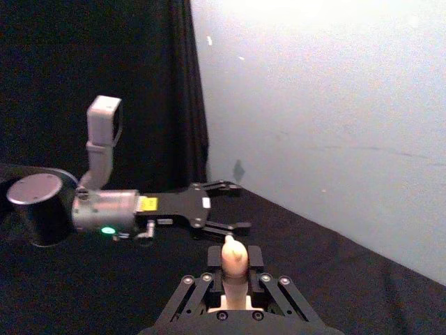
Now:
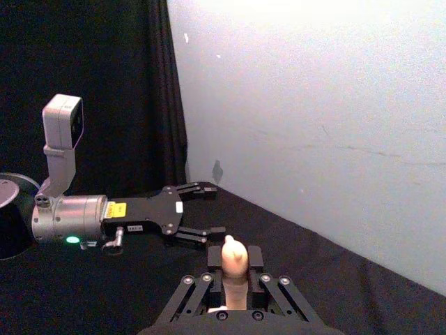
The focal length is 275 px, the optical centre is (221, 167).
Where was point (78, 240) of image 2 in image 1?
[113, 231]
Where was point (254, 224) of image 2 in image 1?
[275, 222]
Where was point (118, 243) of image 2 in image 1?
[150, 235]
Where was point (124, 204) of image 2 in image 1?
[155, 199]
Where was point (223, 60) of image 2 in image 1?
[246, 61]
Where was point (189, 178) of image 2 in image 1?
[210, 176]
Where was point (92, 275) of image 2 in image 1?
[121, 266]
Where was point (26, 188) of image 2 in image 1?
[66, 181]
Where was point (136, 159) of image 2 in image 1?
[160, 158]
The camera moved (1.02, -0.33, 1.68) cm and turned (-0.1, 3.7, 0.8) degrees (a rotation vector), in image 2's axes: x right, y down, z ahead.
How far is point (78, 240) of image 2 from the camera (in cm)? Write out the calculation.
Match in image 1: (113, 231)
Lens distortion: small
Without the rotation = (113, 231) rotated by (0.1, -3.7, -0.8) degrees = (93, 234)
Disparity in x = 93 - 78 = 15 px
Pixels from centre = 93 - 221 = -128 px
Depth = (focal length · move right - pixels from centre · move ahead) / disparity = (275 · 1.02 - (-128) · 1.68) / 15 = (280.5 - (-215.04)) / 15 = 495.54 / 15 = 33.0 cm
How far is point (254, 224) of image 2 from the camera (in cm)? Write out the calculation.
Match in image 1: (275, 222)
Lens distortion: small
Without the rotation = (275, 222) rotated by (0.1, -3.7, -0.8) degrees = (257, 220)
Disparity in y = 220 - 224 = -4 px, too small to triangulate
Depth ≈ 59.0 cm
